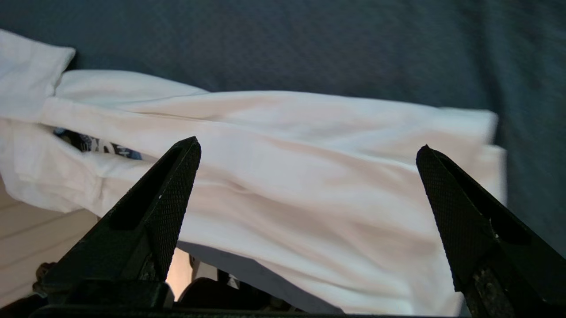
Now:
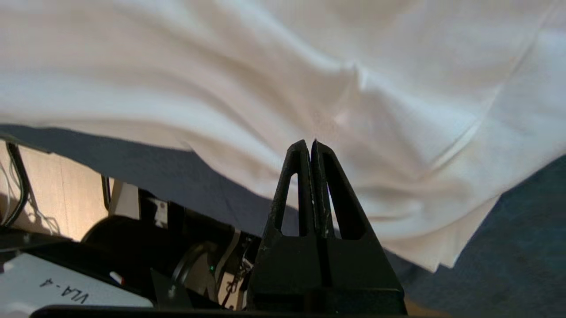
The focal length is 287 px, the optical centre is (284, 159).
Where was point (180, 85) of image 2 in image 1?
[253, 226]
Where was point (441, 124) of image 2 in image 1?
[403, 264]
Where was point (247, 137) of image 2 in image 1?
[293, 258]
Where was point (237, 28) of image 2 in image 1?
[283, 205]
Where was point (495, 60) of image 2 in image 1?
[426, 231]
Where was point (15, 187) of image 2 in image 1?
hidden
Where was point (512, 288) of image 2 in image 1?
out of view
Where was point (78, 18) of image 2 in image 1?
[199, 191]
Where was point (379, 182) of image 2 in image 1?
[375, 292]
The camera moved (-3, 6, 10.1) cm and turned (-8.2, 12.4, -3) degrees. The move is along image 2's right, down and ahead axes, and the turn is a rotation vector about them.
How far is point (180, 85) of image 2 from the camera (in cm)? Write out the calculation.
In image 1: (253, 226)
Lens distortion: small
Corrected for the turn = (253, 226) rotated by (8.2, -12.4, 3) degrees = (186, 182)
Parallax in y = 182 - 85 = 97 px
Pixels from centre = 182 - 159 = 23 px
Depth = (focal length · move down - pixels from centre · move ahead) / parallax = (287 · 6 - 23 · 10.1) / 97 = (1722 - 232.3) / 97 = 1489.7 / 97 = 15.4 cm
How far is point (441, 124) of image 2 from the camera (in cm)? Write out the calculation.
In image 1: (403, 264)
Lens distortion: small
Corrected for the turn = (403, 264) rotated by (8.2, -12.4, 3) degrees = (328, 219)
Parallax in x = 328 - 441 = -113 px
Pixels from centre = 328 - 284 = 44 px
Depth = (focal length · move right - pixels from centre · move ahead) / parallax = (287 · (-3) - 44 · 10.1) / (-113) = (-861 - 444.4) / (-113) = -1305.4 / (-113) = 11.6 cm
